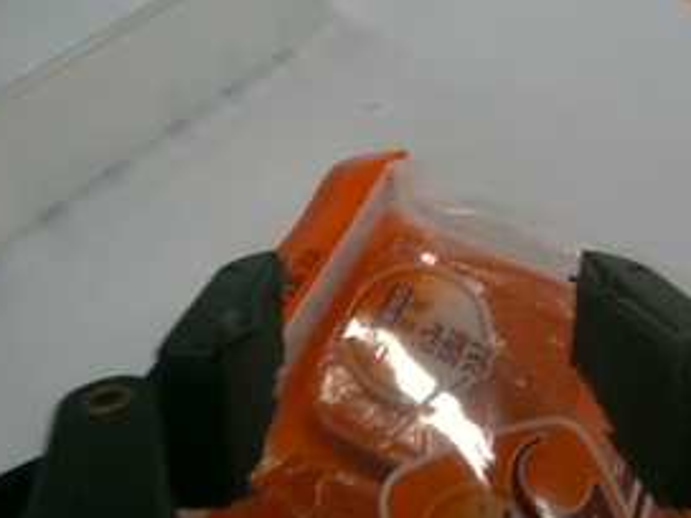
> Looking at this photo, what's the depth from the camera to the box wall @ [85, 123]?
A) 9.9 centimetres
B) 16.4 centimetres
B) 16.4 centimetres
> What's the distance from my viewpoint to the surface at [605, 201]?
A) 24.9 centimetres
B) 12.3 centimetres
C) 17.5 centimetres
C) 17.5 centimetres
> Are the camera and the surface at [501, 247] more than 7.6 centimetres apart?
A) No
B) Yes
B) Yes
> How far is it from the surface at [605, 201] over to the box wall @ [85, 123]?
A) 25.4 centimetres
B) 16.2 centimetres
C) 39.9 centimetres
B) 16.2 centimetres
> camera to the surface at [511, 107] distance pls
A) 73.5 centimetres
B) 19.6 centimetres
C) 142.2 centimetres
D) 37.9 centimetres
B) 19.6 centimetres
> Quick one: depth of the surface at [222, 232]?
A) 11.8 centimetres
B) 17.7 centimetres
B) 17.7 centimetres
